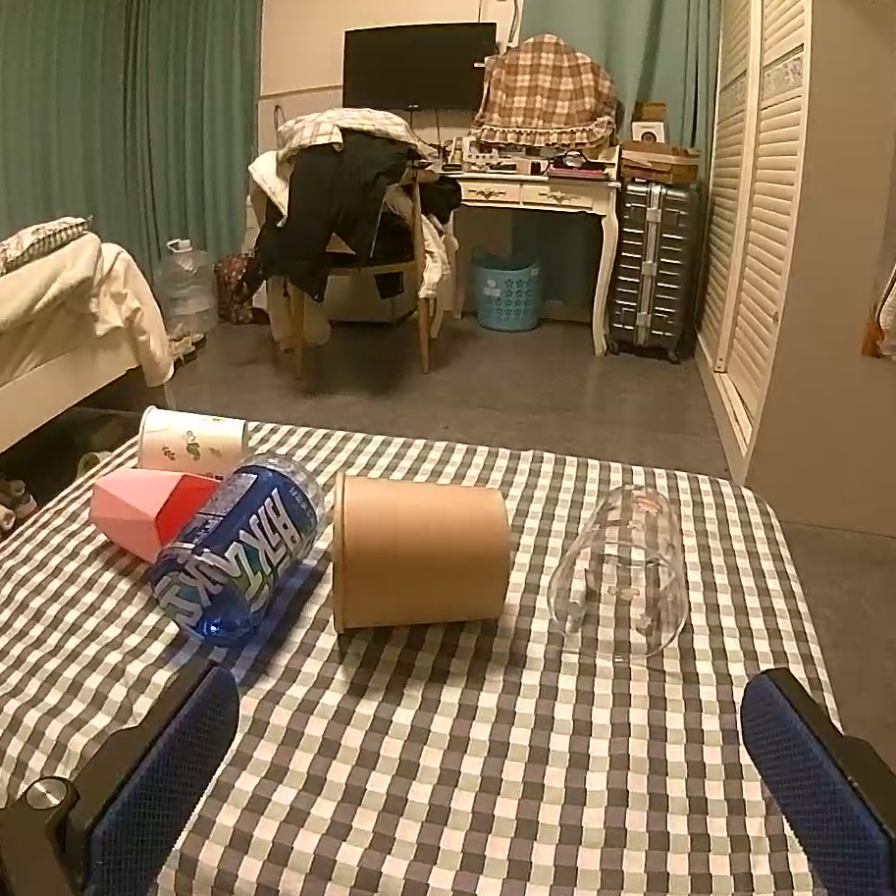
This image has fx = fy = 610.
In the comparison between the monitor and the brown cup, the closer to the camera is the brown cup.
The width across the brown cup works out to 0.09m.
